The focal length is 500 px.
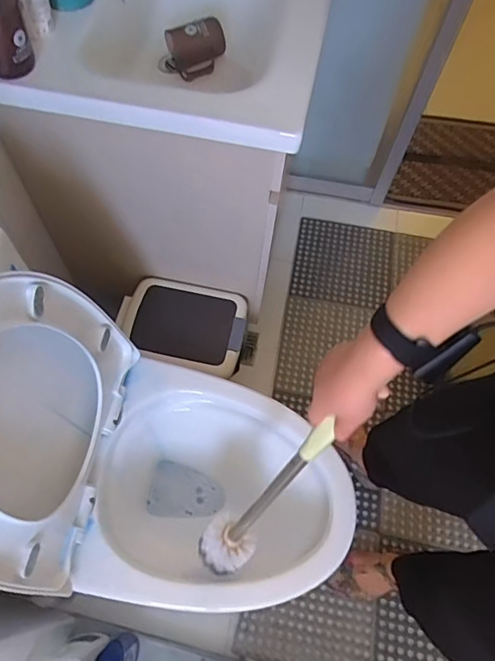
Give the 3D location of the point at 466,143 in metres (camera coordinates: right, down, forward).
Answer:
(0.796, -0.682, 1.812)

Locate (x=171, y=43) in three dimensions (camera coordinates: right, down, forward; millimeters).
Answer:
(-139, -523, 864)

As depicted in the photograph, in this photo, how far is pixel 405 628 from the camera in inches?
44.93

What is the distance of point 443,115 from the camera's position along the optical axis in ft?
6.145

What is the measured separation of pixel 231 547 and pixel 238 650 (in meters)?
0.457

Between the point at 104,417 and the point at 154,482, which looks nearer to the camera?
the point at 104,417

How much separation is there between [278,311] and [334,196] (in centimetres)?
48.5

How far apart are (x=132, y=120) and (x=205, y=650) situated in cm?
105.4

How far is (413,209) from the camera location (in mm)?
1636

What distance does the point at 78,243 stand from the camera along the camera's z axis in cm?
102.1

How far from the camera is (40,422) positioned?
72.7 cm

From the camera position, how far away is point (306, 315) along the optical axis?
1467mm

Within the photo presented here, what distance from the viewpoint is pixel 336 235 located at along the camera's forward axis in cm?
158.7

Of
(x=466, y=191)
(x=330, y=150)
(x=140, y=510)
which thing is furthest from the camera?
(x=466, y=191)

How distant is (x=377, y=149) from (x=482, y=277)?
1323 millimetres

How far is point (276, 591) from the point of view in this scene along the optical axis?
79.8 cm

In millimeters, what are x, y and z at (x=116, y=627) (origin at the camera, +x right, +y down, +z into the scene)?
(-277, 621, 1078)

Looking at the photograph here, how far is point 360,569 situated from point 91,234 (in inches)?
35.76

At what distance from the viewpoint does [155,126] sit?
26.05 inches

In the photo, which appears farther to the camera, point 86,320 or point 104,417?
point 104,417

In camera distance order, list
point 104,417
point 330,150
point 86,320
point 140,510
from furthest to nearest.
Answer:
point 330,150, point 140,510, point 104,417, point 86,320

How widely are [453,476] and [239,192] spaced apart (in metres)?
0.512
